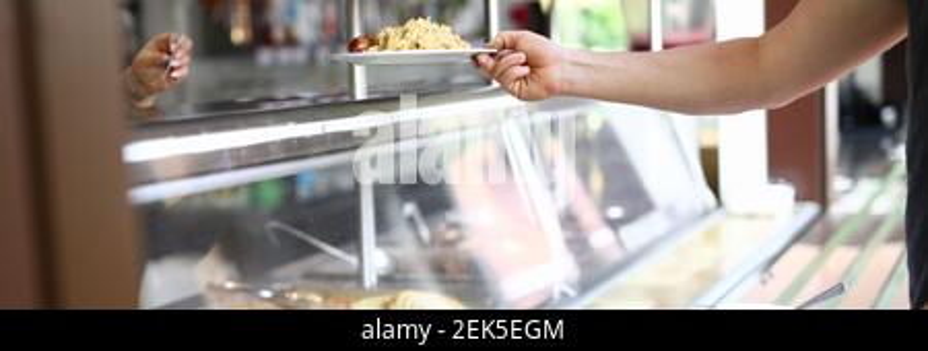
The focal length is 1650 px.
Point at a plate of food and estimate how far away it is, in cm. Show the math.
Location: (411, 46)
Edge pixels: (333, 56), (495, 50)
Span in the image = sqrt((495 - 333)**2 + (56 - 50)**2) = 162 px
True span ~ 20.7 cm
Depth = focal length * true span / span in the image = 1650 * 20.7 / 162 = 210.8 cm
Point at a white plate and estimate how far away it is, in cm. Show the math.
Location: (411, 56)
Edge pixels: (333, 58), (495, 50)
Span in the image = sqrt((495 - 333)**2 + (58 - 50)**2) = 162 px
True span ~ 20.6 cm
Depth = focal length * true span / span in the image = 1650 * 20.6 / 162 = 209.8 cm
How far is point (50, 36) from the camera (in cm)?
133.3
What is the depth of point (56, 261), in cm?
134.4
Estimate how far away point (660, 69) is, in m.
2.189
